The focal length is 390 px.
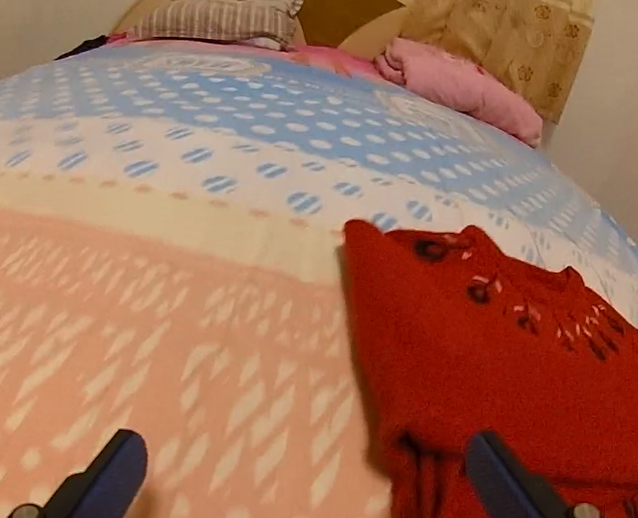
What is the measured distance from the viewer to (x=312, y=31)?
143.8 cm

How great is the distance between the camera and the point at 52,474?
108 mm

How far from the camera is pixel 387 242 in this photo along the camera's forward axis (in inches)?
10.25

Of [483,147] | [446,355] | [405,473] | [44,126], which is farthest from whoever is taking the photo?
[483,147]

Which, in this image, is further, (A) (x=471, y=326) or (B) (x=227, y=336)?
(A) (x=471, y=326)

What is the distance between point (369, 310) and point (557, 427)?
0.457 ft

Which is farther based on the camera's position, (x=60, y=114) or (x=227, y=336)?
(x=60, y=114)

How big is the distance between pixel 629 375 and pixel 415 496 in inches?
11.16

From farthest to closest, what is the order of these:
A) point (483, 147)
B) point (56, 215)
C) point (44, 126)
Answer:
point (483, 147) > point (44, 126) > point (56, 215)

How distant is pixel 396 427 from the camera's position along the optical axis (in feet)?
0.48

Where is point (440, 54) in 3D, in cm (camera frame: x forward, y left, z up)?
(134.0, -48.7, 84.2)

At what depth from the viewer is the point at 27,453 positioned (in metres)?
0.11

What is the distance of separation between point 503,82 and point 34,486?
6.134 feet

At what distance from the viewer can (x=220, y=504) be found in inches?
4.81

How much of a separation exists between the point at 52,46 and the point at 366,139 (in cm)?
191.9

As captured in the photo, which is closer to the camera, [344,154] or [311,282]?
[311,282]

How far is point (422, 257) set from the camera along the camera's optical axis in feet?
0.98

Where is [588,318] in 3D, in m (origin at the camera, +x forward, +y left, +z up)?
(0.315, -0.271, -0.047)

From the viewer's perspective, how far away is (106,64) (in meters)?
0.71

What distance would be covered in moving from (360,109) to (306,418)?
24.78 inches

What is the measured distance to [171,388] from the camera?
16.0 centimetres

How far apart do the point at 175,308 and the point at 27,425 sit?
0.334ft

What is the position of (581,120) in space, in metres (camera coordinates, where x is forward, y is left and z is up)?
(1.550, -1.335, 0.772)
